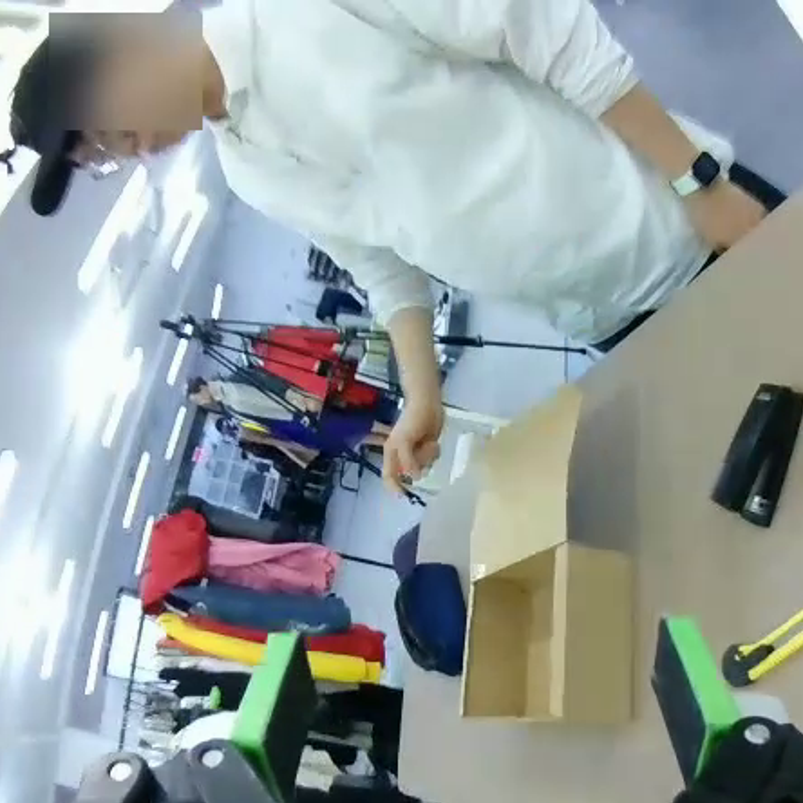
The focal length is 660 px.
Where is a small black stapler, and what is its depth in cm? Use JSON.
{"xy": [756, 460], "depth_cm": 50.4}
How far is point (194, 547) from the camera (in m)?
2.142
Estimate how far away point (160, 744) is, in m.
1.891
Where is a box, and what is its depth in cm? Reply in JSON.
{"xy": [581, 664], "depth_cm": 63.2}
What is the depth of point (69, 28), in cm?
50.0
